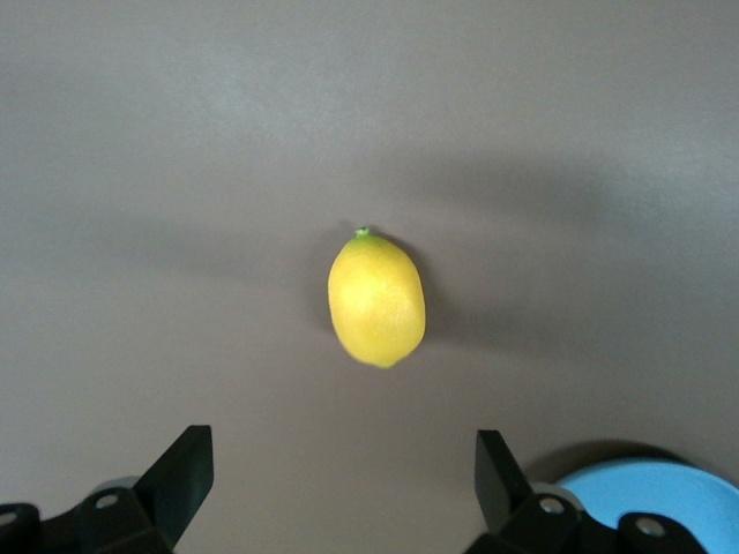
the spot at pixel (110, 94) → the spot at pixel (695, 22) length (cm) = 38.0
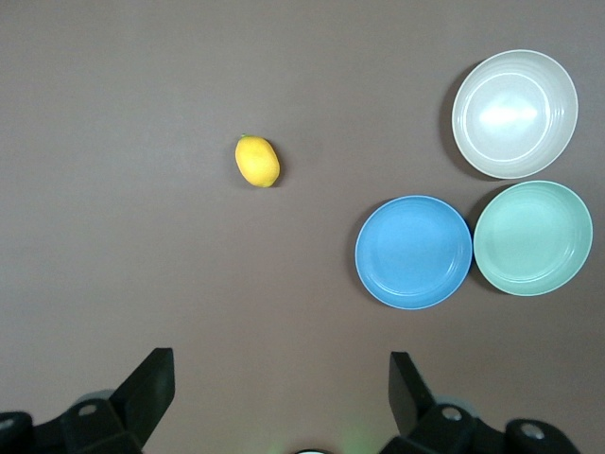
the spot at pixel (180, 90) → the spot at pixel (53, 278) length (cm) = 41.3
